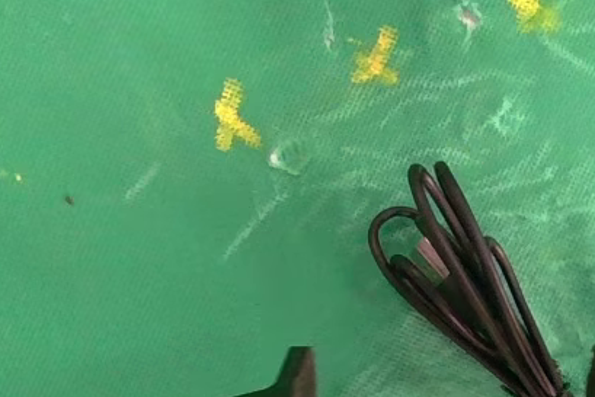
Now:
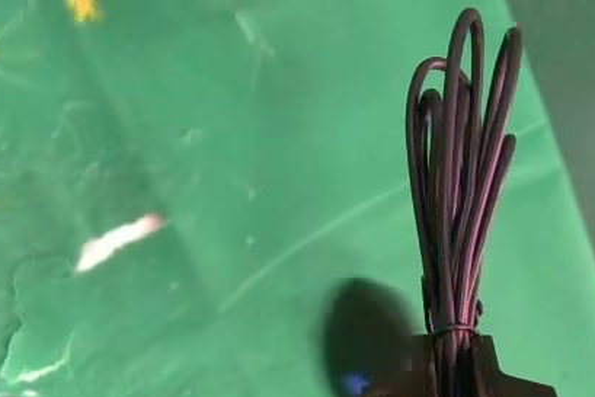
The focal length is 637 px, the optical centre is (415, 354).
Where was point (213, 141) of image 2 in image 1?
out of view
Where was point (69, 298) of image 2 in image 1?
out of view
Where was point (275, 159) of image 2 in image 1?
out of view
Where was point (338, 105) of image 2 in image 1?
out of view
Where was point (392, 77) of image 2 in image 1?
out of view
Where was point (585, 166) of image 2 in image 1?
out of view
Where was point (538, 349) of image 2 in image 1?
out of view
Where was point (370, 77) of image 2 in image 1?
out of view
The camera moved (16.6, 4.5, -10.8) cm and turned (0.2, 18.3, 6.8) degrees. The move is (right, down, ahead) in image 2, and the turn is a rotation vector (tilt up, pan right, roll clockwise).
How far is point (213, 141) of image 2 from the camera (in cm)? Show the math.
In image 1: out of view, so can't triangulate
Estimated depth ≈ 33.0 cm
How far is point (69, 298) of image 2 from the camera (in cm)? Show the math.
In image 1: out of view, so can't triangulate
Estimated depth ≈ 31.0 cm
